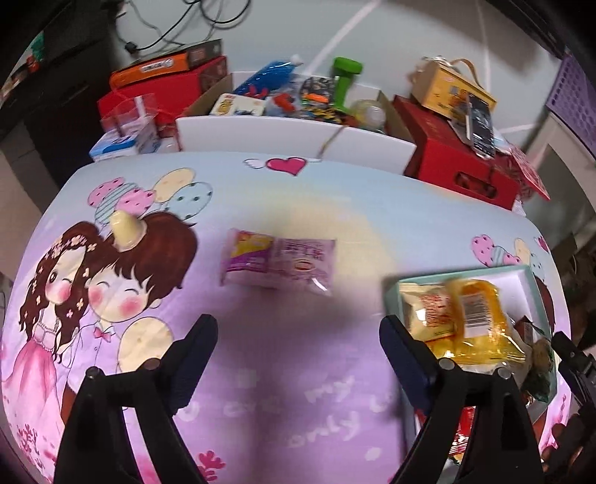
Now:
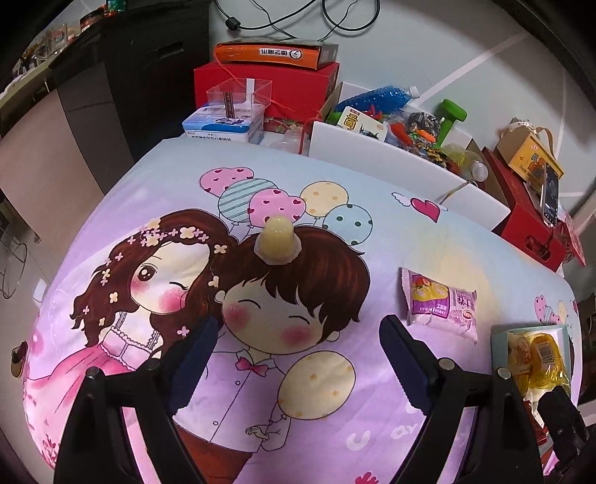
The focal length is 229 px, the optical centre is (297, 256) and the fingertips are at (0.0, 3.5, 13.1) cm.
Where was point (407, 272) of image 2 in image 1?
[234, 231]
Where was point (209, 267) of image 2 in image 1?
[84, 262]
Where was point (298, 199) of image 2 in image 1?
[150, 192]
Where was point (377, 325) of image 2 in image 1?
[199, 290]
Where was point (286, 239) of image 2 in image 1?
[122, 228]
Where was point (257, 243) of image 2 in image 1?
[115, 237]
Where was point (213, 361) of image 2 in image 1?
[83, 334]
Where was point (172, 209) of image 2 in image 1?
[69, 226]
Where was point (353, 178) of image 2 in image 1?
[206, 159]
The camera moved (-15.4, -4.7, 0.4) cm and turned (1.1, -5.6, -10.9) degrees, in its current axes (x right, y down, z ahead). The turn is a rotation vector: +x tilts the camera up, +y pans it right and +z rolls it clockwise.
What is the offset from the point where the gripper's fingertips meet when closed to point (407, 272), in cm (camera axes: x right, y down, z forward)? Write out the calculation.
Match in image 1: (234, 231)
Lens distortion: too large to triangulate
Depth ≈ 22.7 cm
Right of the camera ≈ 11.9 cm
Down from the camera ≈ 1.7 cm
From the fingertips = (right, down, depth) − fingertips = (11.9, 1.7, 22.7) − (0.0, 3.5, 13.1) = (11.9, -1.8, 9.6) cm
Would the fingertips close on that exact spot? no
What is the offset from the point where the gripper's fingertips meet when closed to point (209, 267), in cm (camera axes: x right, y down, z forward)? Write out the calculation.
Match in image 1: (84, 262)
Lens distortion: too large to triangulate
Depth ≈ 21.2 cm
Right of the camera ≈ -8.5 cm
Down from the camera ≈ 1.1 cm
From the fingertips = (right, down, depth) − fingertips = (-8.5, 1.1, 21.2) − (0.0, 3.5, 13.1) = (-8.5, -2.4, 8.1) cm
Would the fingertips close on that exact spot? no
